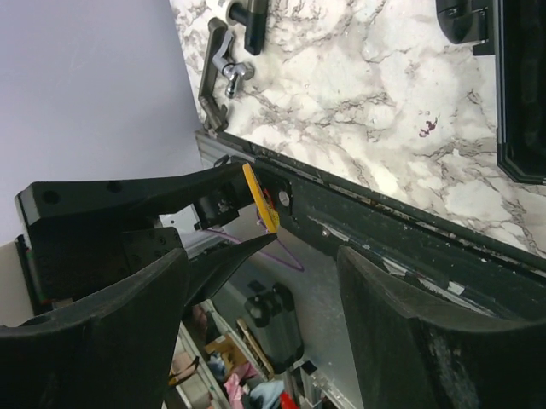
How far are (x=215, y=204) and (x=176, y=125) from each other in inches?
13.73

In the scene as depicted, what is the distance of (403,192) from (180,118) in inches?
24.07

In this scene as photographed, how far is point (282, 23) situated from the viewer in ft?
1.374

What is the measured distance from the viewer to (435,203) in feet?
1.114

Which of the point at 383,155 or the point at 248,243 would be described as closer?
the point at 248,243

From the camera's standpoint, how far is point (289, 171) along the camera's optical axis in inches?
21.90

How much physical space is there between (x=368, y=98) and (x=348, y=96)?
0.030 metres

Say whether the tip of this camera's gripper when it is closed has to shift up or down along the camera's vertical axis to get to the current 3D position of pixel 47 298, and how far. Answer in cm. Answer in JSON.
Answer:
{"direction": "down", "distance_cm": 2.6}

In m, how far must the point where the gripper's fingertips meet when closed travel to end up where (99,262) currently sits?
0.106

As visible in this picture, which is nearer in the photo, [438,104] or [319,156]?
[438,104]

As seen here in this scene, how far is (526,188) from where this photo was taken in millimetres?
263

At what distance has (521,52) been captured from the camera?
0.196m

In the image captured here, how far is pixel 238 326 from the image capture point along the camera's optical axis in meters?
0.784

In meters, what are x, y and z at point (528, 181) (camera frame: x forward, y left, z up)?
(0.212, -0.163, 0.017)

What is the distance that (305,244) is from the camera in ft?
1.950

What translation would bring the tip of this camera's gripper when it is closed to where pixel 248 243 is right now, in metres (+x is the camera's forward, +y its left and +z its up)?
(0.056, 0.011, -0.003)

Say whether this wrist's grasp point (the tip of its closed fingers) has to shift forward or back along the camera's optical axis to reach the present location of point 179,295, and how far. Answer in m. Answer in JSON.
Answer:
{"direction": "back", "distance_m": 0.021}

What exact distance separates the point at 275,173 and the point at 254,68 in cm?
17.1

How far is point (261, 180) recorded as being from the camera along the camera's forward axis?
0.628 m

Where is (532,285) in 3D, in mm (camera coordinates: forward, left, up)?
(291, -227, -69)

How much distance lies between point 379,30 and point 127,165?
64.3 centimetres

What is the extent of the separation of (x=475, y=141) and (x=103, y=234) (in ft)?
0.965

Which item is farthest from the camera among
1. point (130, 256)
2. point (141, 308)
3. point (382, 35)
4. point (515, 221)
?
point (382, 35)

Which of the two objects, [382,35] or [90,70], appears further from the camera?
[90,70]

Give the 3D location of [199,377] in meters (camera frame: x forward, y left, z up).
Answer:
(2.250, 0.518, -1.160)

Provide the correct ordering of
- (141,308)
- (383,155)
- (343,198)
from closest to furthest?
(141,308), (383,155), (343,198)

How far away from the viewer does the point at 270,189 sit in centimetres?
60.9
